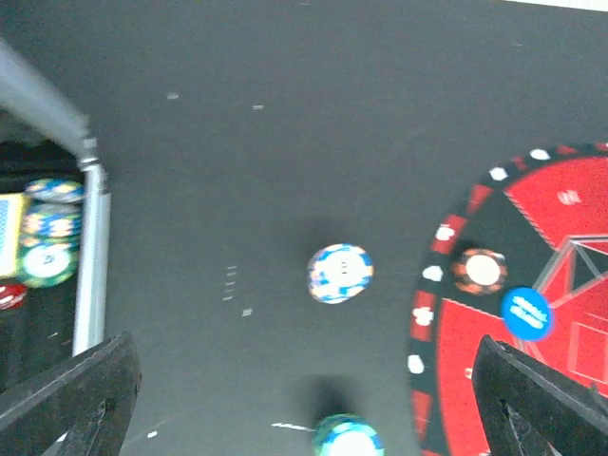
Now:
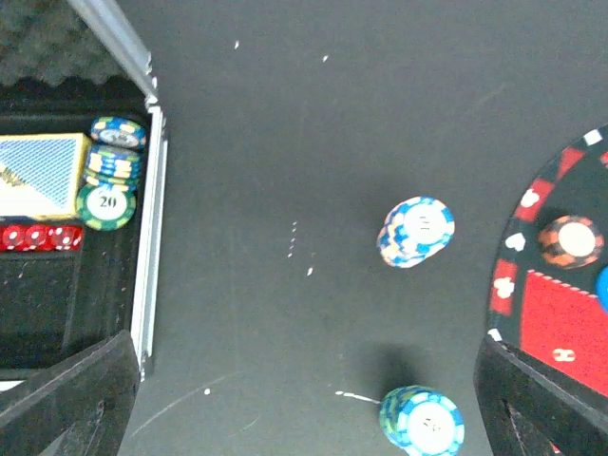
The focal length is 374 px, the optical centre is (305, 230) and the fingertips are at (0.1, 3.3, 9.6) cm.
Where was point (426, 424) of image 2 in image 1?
[348, 451]
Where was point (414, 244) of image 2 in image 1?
[336, 288]
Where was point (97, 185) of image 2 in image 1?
[35, 245]
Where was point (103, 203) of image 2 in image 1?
[44, 261]
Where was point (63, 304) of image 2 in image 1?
[3, 364]
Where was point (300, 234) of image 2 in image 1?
[237, 277]
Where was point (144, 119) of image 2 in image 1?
[82, 176]
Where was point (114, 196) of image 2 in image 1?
[54, 254]
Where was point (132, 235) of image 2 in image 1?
[74, 289]
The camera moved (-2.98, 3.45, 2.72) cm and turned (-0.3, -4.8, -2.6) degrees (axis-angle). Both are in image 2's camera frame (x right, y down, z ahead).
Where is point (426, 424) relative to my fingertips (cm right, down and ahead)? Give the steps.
Match in image 1: (348, 451)
Lens distortion: small
Corrected for the turn = (348, 451) rotated by (0.3, 4.8, 2.6) degrees = (370, 453)
Shift in x = 370 − 426 = -56 px
Pixels from centre = 370 − 305 = 65 px
Depth = (focal length × move right − pixels from centre × move ahead) ÷ shift = (374 × (-2.98) − 65 × 2.72) ÷ (-56) = (-1114.52 − 176.8) ÷ (-56) = -1291.32 ÷ (-56) = 23.1 cm
Right of the camera ≈ 7.6 cm
Down from the camera ≈ 12.2 cm
Offset = (right, down, depth) − fingertips = (7.6, 12.2, 23.1) − (0.1, 3.3, 9.6) = (7.5, 8.9, 13.5) cm
Would the fingertips close on that exact spot? no
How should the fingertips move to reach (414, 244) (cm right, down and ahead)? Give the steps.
Match in image 1: (336, 288)
Lens distortion: small
Corrected for the turn = (336, 288) rotated by (0.3, 4.8, 2.6) degrees = (365, 289)
Shift in x = 365 − 414 = -49 px
Pixels from centre = 365 − 305 = 60 px
Depth = (focal length × move right − pixels from centre × move ahead) ÷ shift = (374 × (-2.98) − 60 × 2.72) ÷ (-49) = (-1114.52 − 163.2) ÷ (-49) = -1277.72 ÷ (-49) = 26.1 cm
Right of the camera = (x − centre x) × depth ÷ focal length = (414 − 305) × 26.1 ÷ 374 = 7.6 cm
Down from the camera = (y − centre y) × depth ÷ focal length = (244 − 230) × 26.1 ÷ 374 = 1.0 cm
Offset = (right, down, depth) − fingertips = (7.6, 1.0, 26.1) − (0.1, 3.3, 9.6) = (7.5, -2.3, 16.5) cm
Would the fingertips close on that exact spot? no
